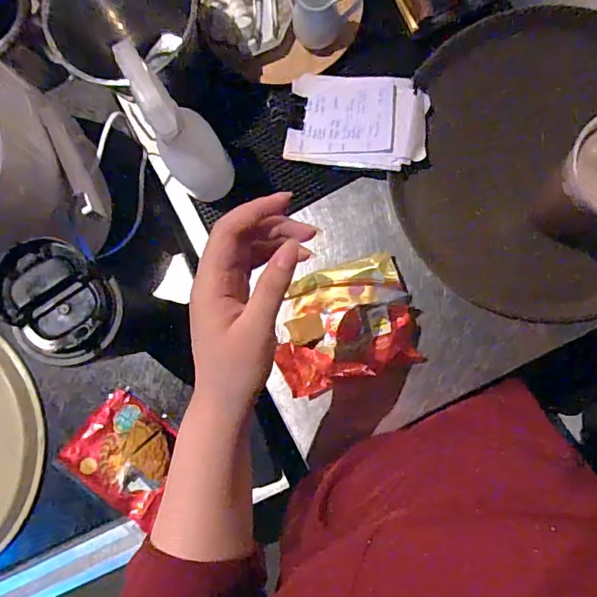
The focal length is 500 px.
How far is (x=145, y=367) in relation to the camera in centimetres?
60.7

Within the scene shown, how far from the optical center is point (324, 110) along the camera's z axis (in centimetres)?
57.8

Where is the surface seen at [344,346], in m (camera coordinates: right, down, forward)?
(0.053, 0.056, 0.576)

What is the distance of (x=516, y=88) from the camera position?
58.8 centimetres

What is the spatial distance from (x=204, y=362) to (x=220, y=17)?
452 millimetres

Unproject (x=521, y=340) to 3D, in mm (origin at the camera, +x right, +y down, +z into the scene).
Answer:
(255, 48, 566)

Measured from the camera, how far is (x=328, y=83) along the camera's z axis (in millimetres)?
581

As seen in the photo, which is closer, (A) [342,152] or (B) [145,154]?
(A) [342,152]

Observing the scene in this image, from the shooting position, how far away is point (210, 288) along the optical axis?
31.1 cm

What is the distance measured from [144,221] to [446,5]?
44.7 cm

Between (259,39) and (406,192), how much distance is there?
0.828 feet

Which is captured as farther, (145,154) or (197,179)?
(145,154)

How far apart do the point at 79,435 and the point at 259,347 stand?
0.393m

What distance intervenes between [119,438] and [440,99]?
553mm

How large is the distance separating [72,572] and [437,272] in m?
0.568

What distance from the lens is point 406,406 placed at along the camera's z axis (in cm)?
56.2

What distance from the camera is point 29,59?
2.156ft

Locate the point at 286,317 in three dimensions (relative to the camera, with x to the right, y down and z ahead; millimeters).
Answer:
(-14, 22, 576)

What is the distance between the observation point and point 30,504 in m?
0.608

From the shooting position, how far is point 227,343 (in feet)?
1.024
